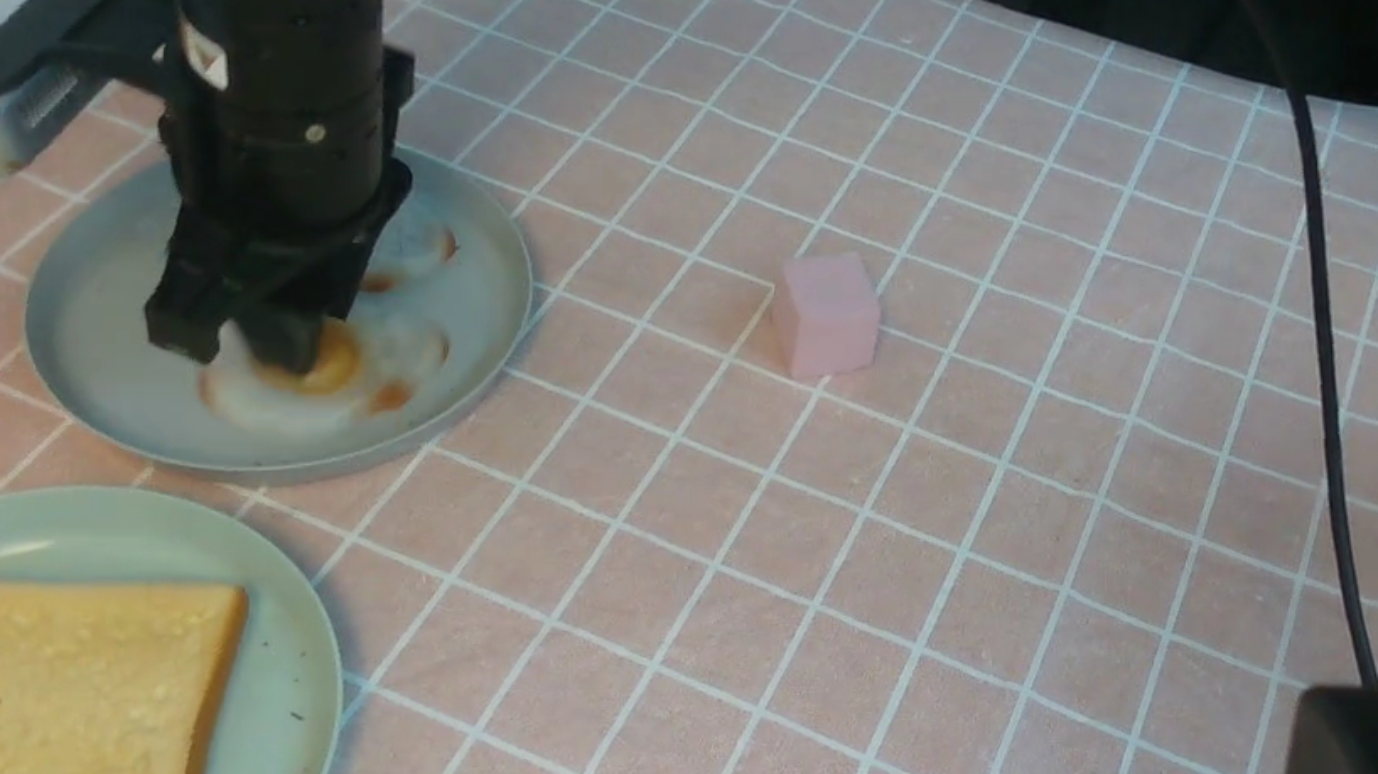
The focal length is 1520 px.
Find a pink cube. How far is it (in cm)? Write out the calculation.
Pixel: (825, 311)
Opposite edges: (814, 256), (839, 371)
Size in the image = sqrt((839 - 814)^2 + (371 - 256)^2) = 118 px
True size: about 5.1 cm
Distance = focal length * true size / size in the image = 1520 * 5.1 / 118 = 65.7 cm
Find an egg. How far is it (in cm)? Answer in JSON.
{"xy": [382, 349], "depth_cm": 62.3}
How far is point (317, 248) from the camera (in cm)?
52.4
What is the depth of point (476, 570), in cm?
55.9
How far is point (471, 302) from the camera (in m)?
0.65
